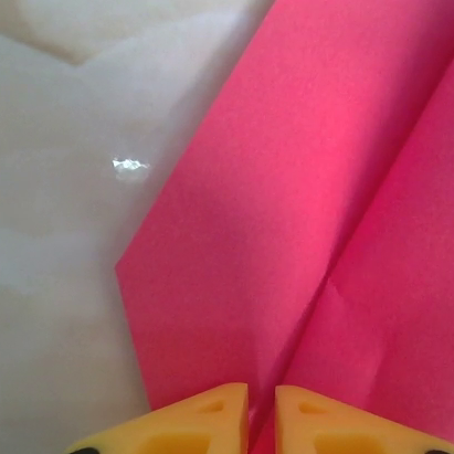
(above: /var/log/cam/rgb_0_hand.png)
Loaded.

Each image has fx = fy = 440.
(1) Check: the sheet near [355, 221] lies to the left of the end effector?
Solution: Nope.
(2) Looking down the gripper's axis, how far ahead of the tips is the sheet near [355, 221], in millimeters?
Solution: 25 mm forward.
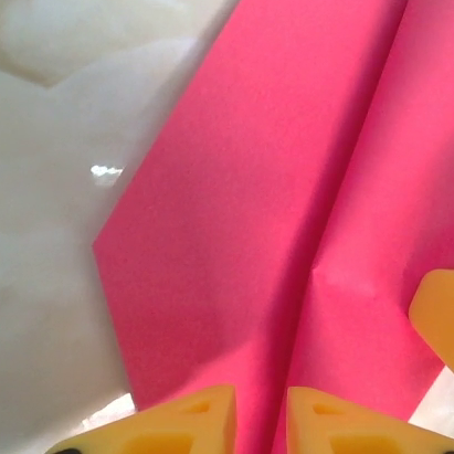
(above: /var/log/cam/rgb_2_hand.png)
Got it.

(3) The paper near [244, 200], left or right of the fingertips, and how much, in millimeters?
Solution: 4 mm left.
